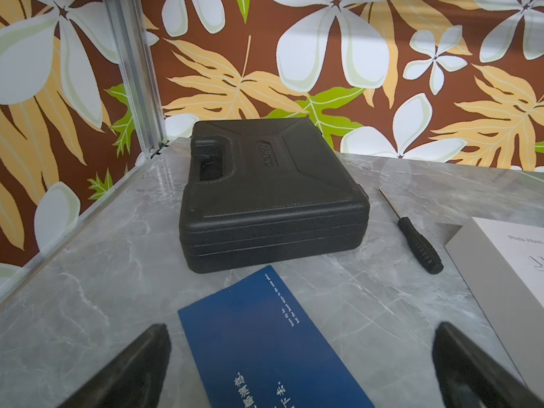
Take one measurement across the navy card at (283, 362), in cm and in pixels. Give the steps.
Real size ≈ 9.4 cm
Edges: (209, 400), (326, 341)
Size in the image = √((326 − 209)² + (400 − 341)²) = 131 px
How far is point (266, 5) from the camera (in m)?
0.414
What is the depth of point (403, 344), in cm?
22.7
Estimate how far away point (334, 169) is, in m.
0.317
